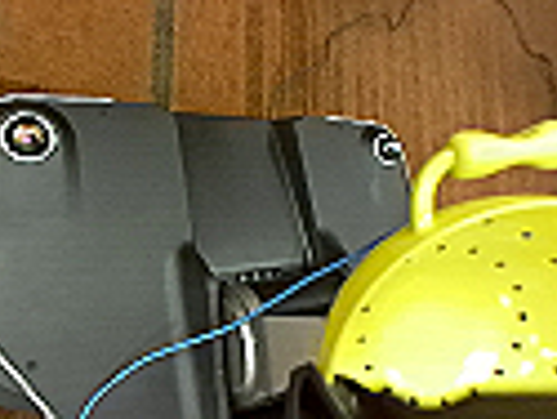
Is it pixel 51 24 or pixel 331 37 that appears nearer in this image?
pixel 51 24

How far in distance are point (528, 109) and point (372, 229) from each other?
1.252 meters

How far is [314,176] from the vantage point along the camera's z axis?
61.8cm

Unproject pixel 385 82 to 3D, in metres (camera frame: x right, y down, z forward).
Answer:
(0.305, -0.367, 1.190)

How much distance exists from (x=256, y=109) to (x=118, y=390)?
681 mm

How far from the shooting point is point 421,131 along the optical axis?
1241 millimetres

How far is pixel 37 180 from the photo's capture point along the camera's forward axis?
16.30 inches

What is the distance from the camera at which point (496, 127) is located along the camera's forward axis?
1.473 m

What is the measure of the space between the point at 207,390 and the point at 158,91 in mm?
602

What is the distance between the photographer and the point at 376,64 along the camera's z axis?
3.876 feet

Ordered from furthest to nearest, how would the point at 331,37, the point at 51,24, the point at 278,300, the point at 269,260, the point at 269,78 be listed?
the point at 331,37 → the point at 269,78 → the point at 51,24 → the point at 269,260 → the point at 278,300

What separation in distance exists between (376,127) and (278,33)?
437mm

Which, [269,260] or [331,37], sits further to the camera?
[331,37]

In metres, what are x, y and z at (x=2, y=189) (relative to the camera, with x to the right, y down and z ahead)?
(-0.284, -0.021, 0.396)

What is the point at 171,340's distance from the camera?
42.5 centimetres

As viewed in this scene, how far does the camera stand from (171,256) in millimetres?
457

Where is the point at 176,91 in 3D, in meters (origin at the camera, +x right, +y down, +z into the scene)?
(-0.212, -0.244, 0.821)

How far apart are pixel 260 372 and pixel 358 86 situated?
0.923m

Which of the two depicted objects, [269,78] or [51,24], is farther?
[269,78]

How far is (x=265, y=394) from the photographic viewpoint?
1.250 feet

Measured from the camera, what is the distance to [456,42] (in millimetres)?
1430

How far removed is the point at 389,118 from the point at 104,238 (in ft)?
3.095

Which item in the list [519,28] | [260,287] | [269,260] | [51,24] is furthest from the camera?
[519,28]
